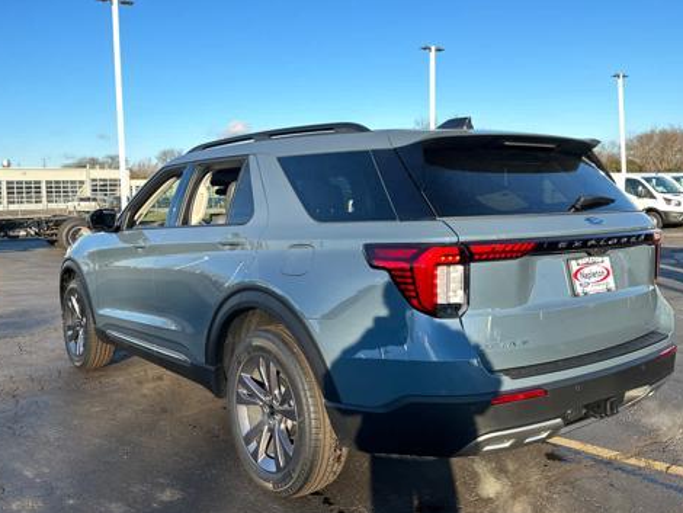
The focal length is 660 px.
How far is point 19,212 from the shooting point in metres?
20.0

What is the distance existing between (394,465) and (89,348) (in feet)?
9.45

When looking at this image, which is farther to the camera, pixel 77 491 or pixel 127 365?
pixel 127 365

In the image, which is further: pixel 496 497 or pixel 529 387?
pixel 496 497

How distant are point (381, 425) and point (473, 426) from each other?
0.37 meters

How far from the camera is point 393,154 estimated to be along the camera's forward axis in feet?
9.95

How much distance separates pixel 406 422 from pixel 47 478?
2.04 meters

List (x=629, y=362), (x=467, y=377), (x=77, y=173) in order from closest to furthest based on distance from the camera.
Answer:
(x=467, y=377), (x=629, y=362), (x=77, y=173)

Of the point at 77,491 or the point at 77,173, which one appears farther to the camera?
the point at 77,173

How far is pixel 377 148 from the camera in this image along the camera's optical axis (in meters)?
3.09

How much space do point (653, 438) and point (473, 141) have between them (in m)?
2.33

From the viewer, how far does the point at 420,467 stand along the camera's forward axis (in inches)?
148

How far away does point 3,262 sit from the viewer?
14.5m

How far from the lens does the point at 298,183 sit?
336cm

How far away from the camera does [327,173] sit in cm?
326

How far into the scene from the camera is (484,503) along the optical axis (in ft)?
11.0

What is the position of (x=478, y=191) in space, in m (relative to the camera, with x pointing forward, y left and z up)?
(3.02, -0.62, 0.30)

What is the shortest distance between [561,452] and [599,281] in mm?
1324

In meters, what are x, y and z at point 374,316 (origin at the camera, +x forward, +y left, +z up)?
(2.79, -0.13, -0.25)

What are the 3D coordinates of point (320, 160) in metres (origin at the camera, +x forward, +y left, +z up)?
(3.32, 0.11, 0.48)

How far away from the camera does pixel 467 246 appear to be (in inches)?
106

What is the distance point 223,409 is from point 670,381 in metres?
3.44

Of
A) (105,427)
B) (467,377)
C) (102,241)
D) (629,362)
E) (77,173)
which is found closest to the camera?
(467,377)
